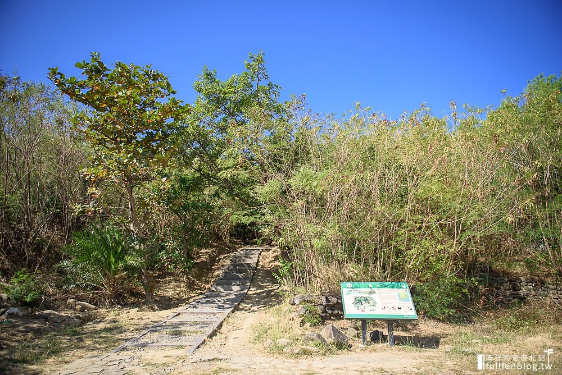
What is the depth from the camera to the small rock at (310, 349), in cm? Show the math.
Edge pixels: (300, 349), (319, 349)
Real size parallel to the image plane ≈ 23.5 cm
Size in pixels = 319 - 300 = 19 px
Focal length ≈ 360 px
Distance = focal length * real size / size in pixels = 360 * 23.5 / 19 = 445.3 cm
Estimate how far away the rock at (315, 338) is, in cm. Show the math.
Edge pixels: (304, 339), (325, 340)
Real size parallel to the image plane ≈ 27.9 cm
Size in pixels = sqrt((325 - 304)^2 + (340 - 339)^2) = 21 px
Distance = focal length * real size / size in pixels = 360 * 27.9 / 21 = 478.3 cm
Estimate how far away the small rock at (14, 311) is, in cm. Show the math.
Edge pixels: (5, 311), (23, 312)
Real size parallel to the image plane ≈ 29.4 cm
Size in pixels = sqrt((23 - 5)^2 + (312 - 311)^2) = 18 px
Distance = focal length * real size / size in pixels = 360 * 29.4 / 18 = 588.0 cm
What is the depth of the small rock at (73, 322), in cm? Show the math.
Edge pixels: (64, 320), (83, 323)
Real size parallel to the image plane ≈ 30.2 cm
Size in pixels = sqrt((83 - 64)^2 + (323 - 320)^2) = 19 px
Distance = focal length * real size / size in pixels = 360 * 30.2 / 19 = 572.2 cm
